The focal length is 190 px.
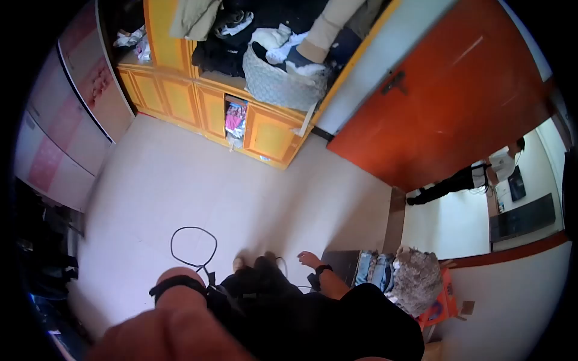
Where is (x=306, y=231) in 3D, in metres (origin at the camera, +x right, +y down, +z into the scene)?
(0.102, 0.331, 1.618)

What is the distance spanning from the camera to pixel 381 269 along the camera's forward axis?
0.84 metres

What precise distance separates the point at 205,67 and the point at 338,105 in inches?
48.70

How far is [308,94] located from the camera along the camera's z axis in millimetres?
843

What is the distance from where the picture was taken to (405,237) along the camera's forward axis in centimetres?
174.7

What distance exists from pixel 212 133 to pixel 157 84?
648 millimetres

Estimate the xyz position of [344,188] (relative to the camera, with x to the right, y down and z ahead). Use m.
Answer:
(0.484, -0.049, 1.775)

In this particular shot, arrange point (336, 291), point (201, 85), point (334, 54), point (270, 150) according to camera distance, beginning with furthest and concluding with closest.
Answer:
point (270, 150) > point (201, 85) > point (334, 54) > point (336, 291)

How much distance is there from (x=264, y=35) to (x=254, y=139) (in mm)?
711

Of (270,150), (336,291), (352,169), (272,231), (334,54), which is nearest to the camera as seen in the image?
(336,291)

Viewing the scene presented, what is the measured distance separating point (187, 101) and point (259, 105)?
2.028 ft

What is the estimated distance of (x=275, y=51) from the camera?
0.70 meters

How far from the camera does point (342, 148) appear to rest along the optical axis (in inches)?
66.78

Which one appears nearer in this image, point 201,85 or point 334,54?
point 334,54

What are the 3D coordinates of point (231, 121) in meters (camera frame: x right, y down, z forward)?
(-0.451, -0.512, 1.182)

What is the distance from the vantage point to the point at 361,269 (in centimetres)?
91.4

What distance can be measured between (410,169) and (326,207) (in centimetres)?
96.0

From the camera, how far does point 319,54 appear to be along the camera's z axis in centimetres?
58.5

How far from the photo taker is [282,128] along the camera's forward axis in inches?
41.09

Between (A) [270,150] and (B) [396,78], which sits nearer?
(B) [396,78]

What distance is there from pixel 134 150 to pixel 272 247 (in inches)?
61.13

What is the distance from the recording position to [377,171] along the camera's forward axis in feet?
5.83

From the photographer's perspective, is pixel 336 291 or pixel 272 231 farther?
pixel 272 231
